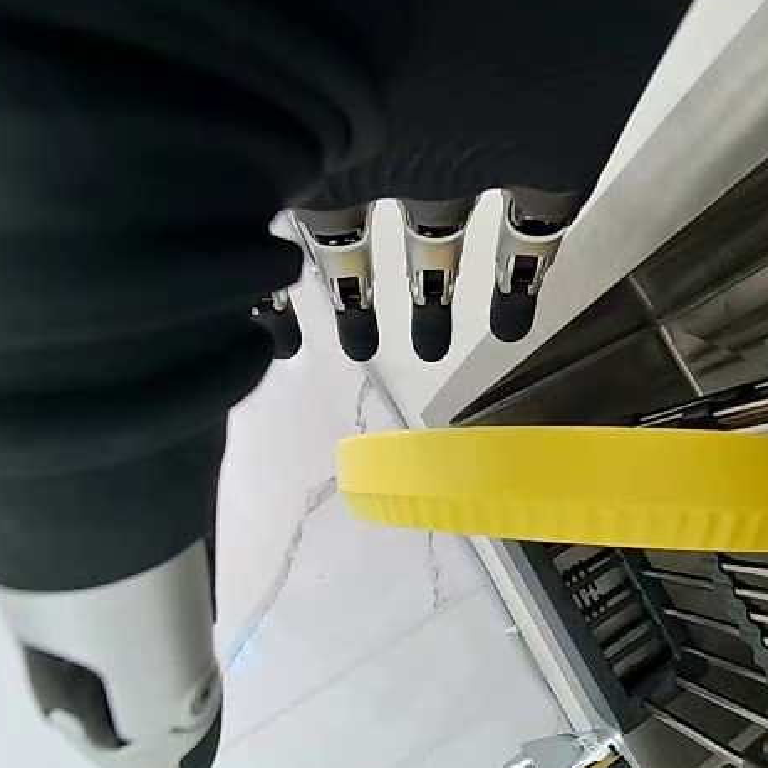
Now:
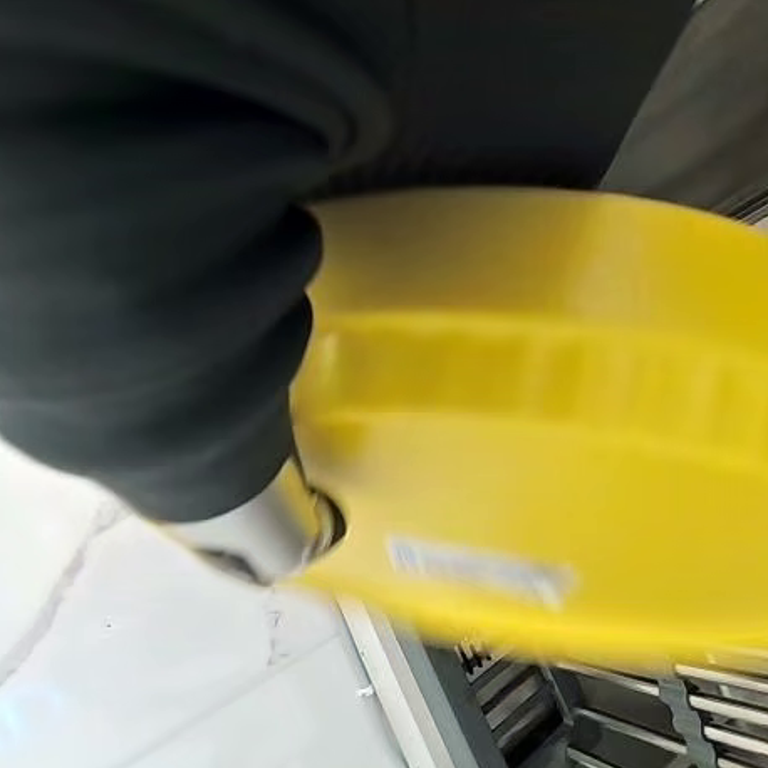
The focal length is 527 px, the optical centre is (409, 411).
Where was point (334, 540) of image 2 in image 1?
hidden
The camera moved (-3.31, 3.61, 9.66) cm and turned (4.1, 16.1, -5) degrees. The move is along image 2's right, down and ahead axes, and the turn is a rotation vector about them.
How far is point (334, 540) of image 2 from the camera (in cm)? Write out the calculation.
Match in image 1: hidden, so can't triangulate
Depth ≈ 13.4 cm
